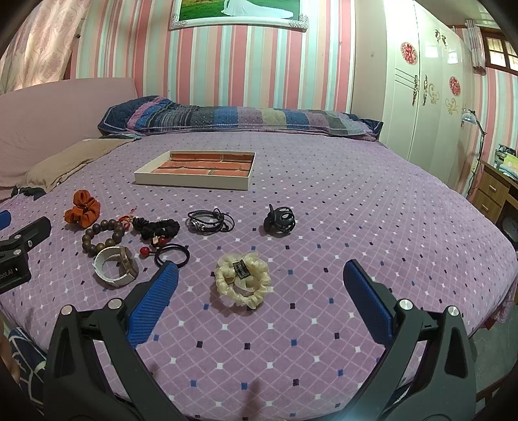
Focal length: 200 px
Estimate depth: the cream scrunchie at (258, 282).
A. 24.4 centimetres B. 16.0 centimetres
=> A
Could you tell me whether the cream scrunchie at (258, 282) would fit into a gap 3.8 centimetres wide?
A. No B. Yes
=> A
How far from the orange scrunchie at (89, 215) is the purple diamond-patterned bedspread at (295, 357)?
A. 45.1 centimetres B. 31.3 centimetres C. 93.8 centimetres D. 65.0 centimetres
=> A
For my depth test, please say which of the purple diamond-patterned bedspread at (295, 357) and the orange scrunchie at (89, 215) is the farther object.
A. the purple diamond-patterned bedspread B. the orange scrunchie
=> B
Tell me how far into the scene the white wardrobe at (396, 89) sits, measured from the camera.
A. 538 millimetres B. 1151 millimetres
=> B
